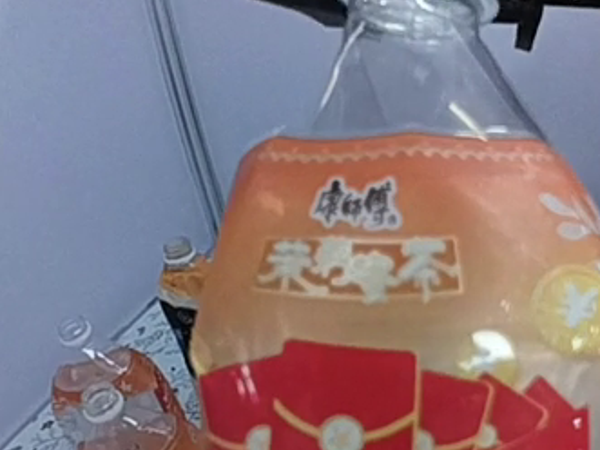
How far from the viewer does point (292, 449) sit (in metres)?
0.06

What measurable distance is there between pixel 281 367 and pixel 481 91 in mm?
48

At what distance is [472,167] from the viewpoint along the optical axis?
0.07 meters

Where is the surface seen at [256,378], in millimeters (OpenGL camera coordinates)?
(-5, -16, -63)

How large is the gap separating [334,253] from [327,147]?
0.02m

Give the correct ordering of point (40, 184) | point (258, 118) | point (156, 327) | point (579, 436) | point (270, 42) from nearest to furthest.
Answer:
point (579, 436)
point (40, 184)
point (156, 327)
point (270, 42)
point (258, 118)

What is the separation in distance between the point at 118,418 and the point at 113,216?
22.58 inches

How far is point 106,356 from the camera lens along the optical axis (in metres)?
0.55

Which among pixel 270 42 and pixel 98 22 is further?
pixel 270 42

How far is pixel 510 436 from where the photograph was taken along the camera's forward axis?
2.24 inches

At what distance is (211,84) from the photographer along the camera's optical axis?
42.22 inches

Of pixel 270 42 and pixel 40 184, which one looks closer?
pixel 40 184

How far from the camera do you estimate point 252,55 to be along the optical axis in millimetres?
1011

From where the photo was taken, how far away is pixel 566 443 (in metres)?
0.06

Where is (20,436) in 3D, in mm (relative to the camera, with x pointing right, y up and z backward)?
(-371, -261, -720)

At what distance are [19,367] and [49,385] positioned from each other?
0.199 feet

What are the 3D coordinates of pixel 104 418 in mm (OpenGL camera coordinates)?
(-142, -133, -411)

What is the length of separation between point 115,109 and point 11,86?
20.3 centimetres

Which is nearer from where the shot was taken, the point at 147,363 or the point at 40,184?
the point at 147,363

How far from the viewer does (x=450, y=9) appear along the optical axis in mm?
98

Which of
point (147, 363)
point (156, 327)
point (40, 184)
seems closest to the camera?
point (147, 363)

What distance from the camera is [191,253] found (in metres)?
0.58
